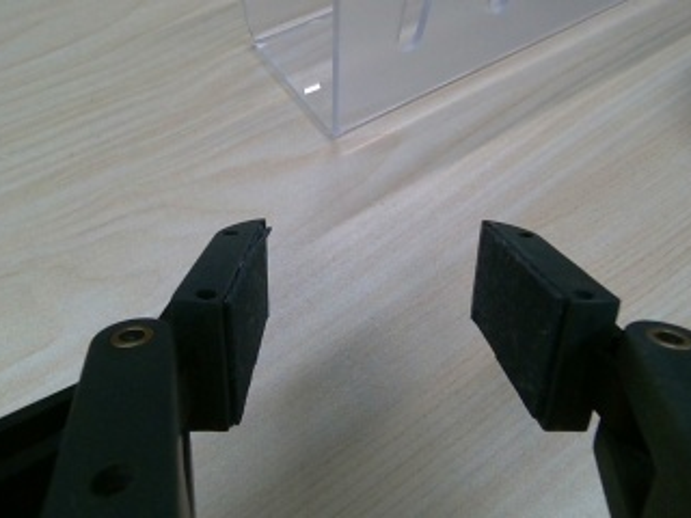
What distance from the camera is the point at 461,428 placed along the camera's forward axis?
0.124m

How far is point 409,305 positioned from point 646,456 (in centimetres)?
8.1

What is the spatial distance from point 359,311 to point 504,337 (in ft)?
0.174

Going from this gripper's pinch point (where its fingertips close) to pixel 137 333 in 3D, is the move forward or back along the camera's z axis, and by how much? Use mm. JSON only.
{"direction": "back", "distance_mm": 40}

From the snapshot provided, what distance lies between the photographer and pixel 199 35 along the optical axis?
0.664ft

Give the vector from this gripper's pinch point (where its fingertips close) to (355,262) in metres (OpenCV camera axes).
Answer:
(-0.006, -0.001, 0.038)

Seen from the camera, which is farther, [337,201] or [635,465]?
[337,201]

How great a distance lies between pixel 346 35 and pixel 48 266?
0.116 meters

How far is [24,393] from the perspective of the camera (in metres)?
0.126

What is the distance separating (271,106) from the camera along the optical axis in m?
0.183

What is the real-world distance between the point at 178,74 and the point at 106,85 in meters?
0.028

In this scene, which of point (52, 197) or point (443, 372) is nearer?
point (443, 372)

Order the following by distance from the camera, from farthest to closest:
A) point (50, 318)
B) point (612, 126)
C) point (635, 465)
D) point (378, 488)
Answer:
1. point (612, 126)
2. point (50, 318)
3. point (378, 488)
4. point (635, 465)

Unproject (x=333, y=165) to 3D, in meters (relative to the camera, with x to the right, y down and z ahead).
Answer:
(-0.004, -0.034, 0.169)

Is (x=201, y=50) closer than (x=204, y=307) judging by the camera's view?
No

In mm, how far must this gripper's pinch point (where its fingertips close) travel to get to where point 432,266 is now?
41

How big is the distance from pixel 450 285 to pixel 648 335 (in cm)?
7.3

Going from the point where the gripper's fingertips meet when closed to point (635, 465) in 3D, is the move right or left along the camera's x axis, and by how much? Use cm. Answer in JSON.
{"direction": "right", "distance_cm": 3.2}

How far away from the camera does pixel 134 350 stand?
67mm

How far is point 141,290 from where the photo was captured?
0.469 ft

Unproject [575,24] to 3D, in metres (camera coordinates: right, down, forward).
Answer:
(0.104, -0.106, 0.212)

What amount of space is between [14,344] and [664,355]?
156mm

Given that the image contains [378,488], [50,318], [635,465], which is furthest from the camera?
[50,318]

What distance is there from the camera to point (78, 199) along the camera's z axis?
159 mm

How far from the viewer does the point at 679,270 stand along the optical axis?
15.1 centimetres

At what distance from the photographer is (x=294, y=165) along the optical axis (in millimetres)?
169

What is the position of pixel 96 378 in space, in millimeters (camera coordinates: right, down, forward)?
(-33, 16, 61)
